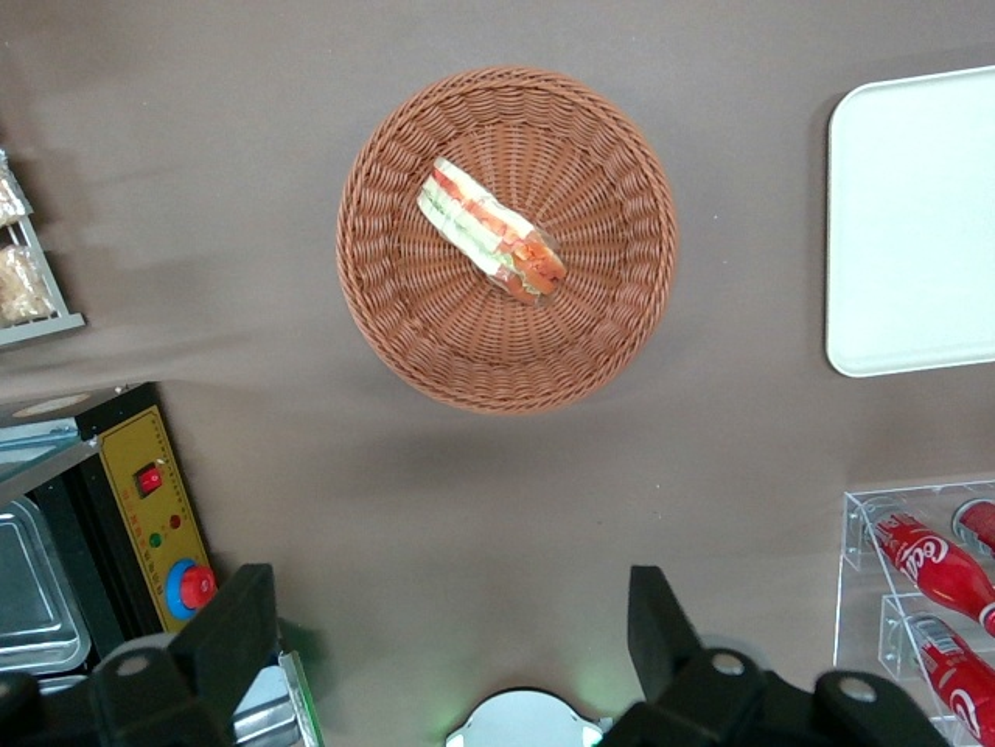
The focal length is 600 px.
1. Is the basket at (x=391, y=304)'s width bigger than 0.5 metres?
No
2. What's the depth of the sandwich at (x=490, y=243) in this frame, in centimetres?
44.8 centimetres
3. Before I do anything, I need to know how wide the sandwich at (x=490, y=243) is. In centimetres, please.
4.7 centimetres
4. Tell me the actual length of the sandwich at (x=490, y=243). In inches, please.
5.9 inches
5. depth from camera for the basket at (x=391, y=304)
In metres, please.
0.564 metres
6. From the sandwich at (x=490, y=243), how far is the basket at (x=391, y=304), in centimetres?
15.3 centimetres
